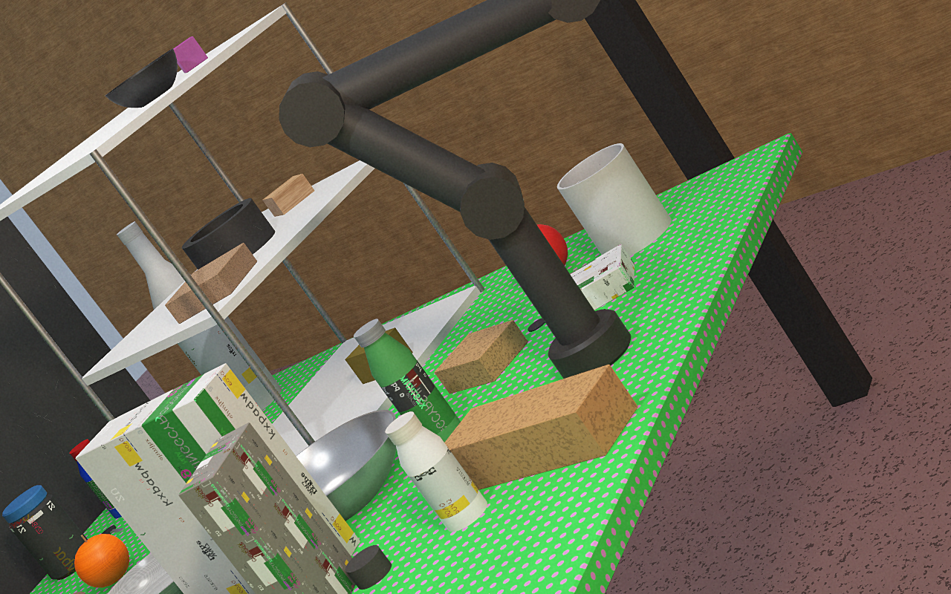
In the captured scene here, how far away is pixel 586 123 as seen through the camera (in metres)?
4.694

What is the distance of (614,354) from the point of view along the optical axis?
1.526 meters

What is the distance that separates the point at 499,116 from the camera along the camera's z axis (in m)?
4.871

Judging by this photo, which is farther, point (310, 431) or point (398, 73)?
point (310, 431)

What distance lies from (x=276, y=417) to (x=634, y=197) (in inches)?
23.76

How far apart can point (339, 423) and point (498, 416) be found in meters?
0.456

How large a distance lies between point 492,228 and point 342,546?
322mm

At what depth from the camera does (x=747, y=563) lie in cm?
291.9

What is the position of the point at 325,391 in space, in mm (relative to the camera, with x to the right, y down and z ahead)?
(-189, 119, 2015)

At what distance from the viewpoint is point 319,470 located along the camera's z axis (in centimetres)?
170.2

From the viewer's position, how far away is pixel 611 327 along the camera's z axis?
1.527 metres

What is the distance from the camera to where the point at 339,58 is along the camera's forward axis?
16.748 ft

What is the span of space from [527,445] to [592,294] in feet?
1.096

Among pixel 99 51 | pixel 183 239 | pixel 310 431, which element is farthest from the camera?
pixel 183 239

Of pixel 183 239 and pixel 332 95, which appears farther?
pixel 183 239

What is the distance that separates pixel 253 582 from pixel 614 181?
0.637 metres

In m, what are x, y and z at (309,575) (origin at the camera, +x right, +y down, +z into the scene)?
(-0.143, 0.241, 1.384)

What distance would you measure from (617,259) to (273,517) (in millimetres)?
513

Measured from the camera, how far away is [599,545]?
1.229 metres

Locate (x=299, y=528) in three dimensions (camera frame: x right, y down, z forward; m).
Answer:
(-0.154, 0.203, 1.404)

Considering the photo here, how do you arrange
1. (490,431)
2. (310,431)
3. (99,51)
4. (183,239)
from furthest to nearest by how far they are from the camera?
(183,239) → (99,51) → (310,431) → (490,431)

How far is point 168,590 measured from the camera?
5.438 ft
